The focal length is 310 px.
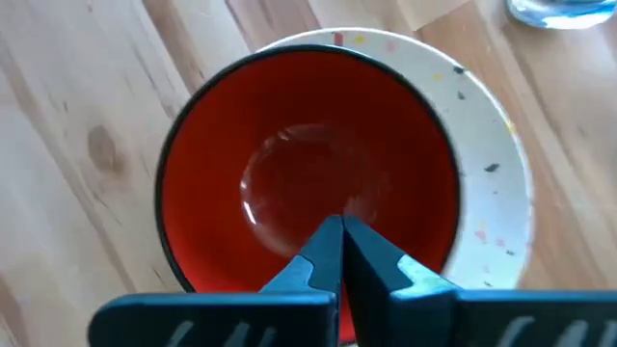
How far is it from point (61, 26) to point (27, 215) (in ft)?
0.40

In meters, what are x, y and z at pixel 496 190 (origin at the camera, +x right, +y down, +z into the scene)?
(0.102, 0.009, 0.175)

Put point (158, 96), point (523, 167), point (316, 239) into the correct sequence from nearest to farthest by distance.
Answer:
1. point (316, 239)
2. point (523, 167)
3. point (158, 96)

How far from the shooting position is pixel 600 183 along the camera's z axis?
0.18 metres

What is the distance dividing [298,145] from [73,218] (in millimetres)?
151

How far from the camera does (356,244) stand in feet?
0.27

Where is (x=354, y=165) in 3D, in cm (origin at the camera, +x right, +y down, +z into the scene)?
(2.2, -0.5, 17.4)

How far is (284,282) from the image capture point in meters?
0.06

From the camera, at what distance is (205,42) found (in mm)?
188

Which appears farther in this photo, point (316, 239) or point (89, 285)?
point (89, 285)

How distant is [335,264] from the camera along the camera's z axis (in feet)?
0.23

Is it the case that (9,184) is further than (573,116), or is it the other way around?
(9,184)

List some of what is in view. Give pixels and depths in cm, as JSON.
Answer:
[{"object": "red bowl", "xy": [288, 165], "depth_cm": 18.0}, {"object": "cream speckled plate", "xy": [492, 183], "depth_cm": 17.5}]

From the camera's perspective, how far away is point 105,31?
191mm

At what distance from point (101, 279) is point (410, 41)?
23.6 centimetres

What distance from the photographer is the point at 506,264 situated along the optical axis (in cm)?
17.3

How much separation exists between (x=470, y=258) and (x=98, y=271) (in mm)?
226

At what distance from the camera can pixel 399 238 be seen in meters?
0.16
